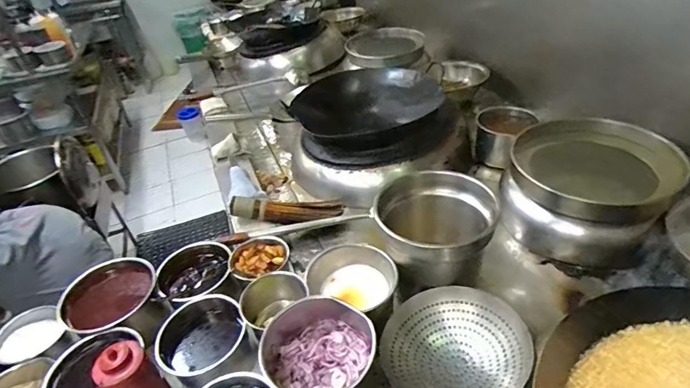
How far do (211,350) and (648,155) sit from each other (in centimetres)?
98.1

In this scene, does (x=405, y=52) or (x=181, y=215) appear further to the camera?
(x=181, y=215)

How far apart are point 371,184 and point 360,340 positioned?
0.524 m

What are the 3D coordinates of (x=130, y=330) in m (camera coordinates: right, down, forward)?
(-0.390, 0.248, 0.747)

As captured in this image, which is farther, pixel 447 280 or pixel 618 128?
pixel 618 128

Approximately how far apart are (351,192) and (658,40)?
0.842 m

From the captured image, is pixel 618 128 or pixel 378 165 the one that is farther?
pixel 378 165

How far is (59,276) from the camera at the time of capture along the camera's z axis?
1.231 meters

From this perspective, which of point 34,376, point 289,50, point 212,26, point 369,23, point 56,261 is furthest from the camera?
point 212,26

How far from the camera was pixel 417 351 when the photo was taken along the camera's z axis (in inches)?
29.25

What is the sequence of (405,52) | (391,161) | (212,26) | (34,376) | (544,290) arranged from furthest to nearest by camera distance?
(212,26)
(405,52)
(391,161)
(544,290)
(34,376)

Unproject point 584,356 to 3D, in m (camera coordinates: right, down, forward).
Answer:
(0.331, 0.224, 0.570)

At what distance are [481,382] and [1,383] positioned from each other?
836mm

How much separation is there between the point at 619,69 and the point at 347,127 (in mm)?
780

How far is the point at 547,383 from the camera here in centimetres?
52.6

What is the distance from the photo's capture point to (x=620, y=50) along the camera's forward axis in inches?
43.39

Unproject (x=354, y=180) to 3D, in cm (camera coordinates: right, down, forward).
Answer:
(2.5, -3.6, 113.0)

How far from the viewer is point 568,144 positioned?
0.979 m

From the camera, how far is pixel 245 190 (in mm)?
1145

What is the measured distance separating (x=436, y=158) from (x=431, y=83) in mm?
314

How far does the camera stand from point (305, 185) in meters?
1.188

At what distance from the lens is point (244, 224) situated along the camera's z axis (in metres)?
1.036

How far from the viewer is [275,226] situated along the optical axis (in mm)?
999
